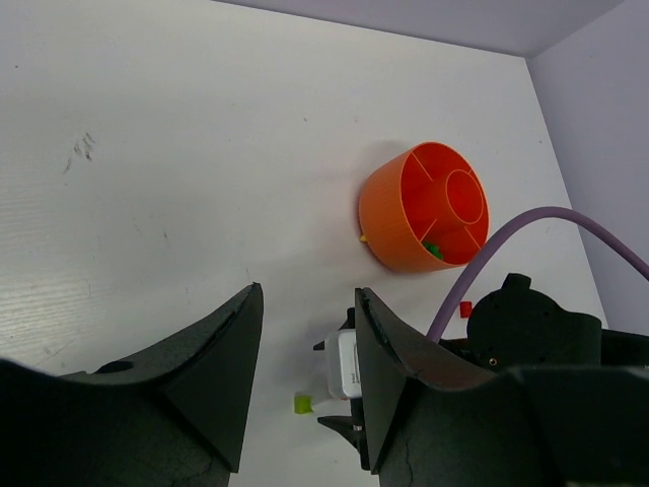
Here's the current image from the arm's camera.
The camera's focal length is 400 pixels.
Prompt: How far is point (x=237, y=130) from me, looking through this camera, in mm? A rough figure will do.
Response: Point (x=237, y=130) sits about 438 millimetres away.

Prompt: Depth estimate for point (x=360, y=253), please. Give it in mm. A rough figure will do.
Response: About 496 millimetres.

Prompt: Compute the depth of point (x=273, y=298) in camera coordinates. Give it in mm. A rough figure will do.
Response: About 421 millimetres from the camera.

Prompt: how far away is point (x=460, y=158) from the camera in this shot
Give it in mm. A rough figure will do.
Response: I'd say 488 millimetres.

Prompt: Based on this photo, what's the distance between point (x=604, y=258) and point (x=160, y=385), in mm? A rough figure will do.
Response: That's roughly 971 millimetres.

